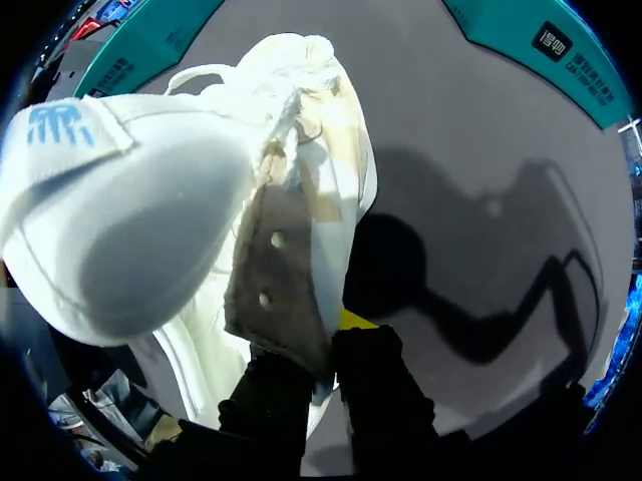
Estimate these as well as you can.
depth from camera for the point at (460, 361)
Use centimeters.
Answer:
about 13.0 centimeters
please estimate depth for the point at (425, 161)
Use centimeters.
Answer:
about 14.1 centimeters
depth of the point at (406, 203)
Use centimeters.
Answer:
about 14.3 centimeters
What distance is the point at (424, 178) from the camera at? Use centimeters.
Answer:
about 14.1 centimeters
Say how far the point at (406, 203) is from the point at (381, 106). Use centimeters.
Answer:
about 8.2 centimeters
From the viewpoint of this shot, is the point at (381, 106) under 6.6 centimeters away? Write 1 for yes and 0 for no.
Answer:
0
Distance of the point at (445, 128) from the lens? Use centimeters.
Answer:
about 13.7 centimeters
